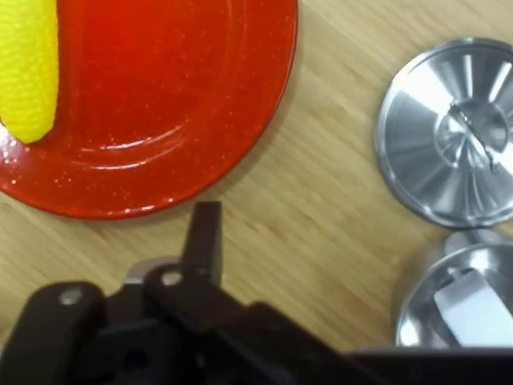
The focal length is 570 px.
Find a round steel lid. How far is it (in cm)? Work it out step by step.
Location: (471, 121)
Edges: (449, 225), (495, 41)
Size in the image = √((495 - 449)² + (225 - 41)²) = 190 px
True size ≈ 12.3 cm
Distance from the camera = focal length × true size / size in the image = 570 × 12.3 / 190 = 36.9 cm
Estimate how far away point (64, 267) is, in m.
0.408
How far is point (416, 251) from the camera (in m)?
0.387
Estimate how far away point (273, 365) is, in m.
0.083
